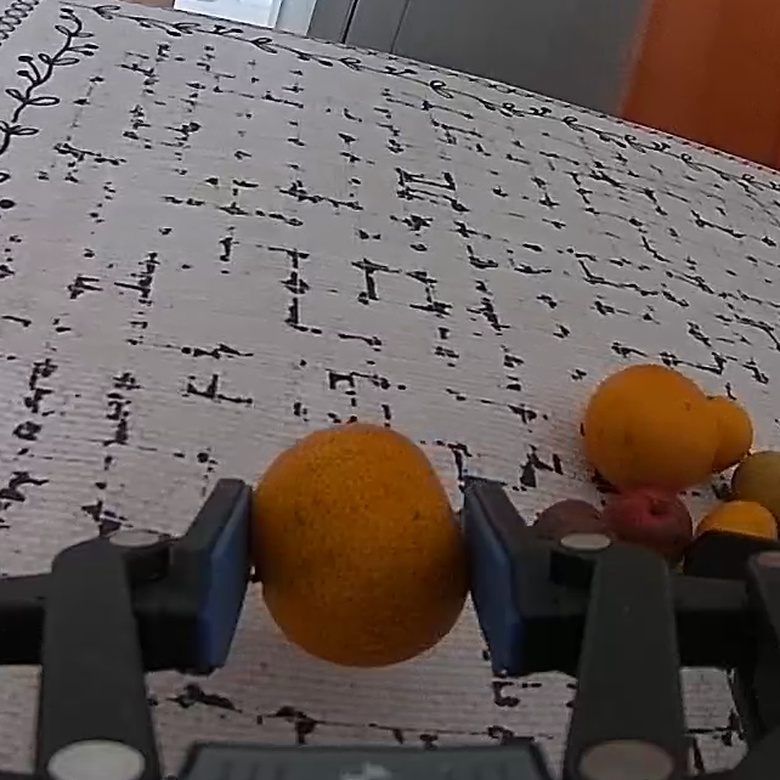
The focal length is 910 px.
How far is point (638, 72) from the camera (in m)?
0.684
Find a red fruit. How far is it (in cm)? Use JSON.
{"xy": [645, 515], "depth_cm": 21.8}
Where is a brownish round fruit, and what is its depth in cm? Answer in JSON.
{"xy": [767, 476], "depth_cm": 24.2}
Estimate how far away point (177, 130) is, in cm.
34.5
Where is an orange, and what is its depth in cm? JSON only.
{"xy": [355, 531], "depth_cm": 12.8}
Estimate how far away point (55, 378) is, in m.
0.214
